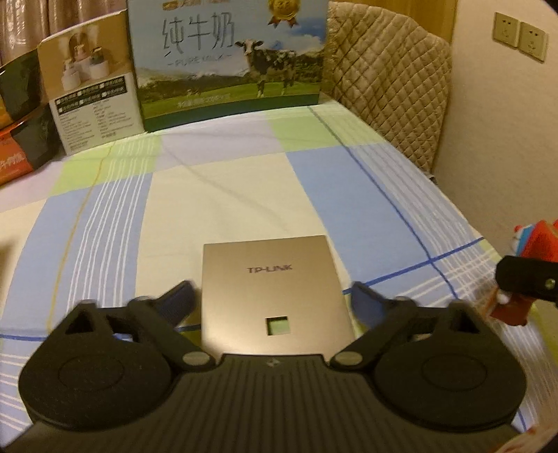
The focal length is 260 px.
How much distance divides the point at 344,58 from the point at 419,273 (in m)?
0.443

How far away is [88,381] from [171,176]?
0.227m

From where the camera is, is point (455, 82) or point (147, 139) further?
point (455, 82)

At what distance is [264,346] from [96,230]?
0.570 feet

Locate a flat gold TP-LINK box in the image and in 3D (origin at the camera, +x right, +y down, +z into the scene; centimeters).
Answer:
(275,278), at (0.1, 3.6, 15.7)

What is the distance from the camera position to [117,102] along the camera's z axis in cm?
27.3

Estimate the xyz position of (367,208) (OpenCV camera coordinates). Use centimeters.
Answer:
(8.3, -1.1, 21.9)

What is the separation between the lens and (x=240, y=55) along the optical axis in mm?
294

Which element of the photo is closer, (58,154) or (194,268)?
(194,268)

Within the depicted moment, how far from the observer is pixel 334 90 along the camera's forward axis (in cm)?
46.1

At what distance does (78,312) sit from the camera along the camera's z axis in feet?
0.230

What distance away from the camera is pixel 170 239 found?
0.615 ft

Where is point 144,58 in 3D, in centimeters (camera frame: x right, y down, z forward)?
(-15.9, -20.0, 24.6)

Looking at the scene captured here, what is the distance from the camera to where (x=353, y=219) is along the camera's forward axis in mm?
208

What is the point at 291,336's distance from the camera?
0.428ft

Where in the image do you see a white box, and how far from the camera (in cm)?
[90,101], 25.3 cm

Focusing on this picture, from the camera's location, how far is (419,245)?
190 millimetres

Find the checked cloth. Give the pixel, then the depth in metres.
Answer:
(216, 195), 0.225 metres

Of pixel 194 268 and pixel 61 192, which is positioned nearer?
pixel 194 268

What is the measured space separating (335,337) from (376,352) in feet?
0.231
